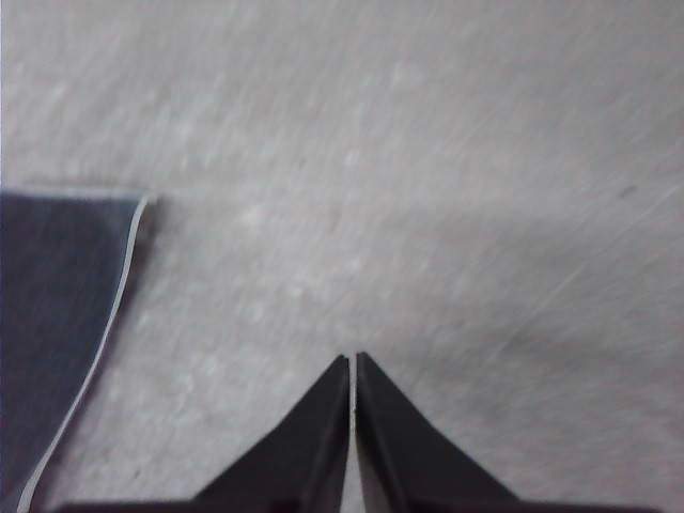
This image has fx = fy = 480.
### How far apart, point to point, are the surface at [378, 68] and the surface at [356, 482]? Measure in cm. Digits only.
31.2

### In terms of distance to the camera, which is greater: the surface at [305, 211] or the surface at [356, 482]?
surface at [305, 211]

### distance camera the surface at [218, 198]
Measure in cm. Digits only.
37.6

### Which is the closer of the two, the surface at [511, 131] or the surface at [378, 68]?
surface at [511, 131]

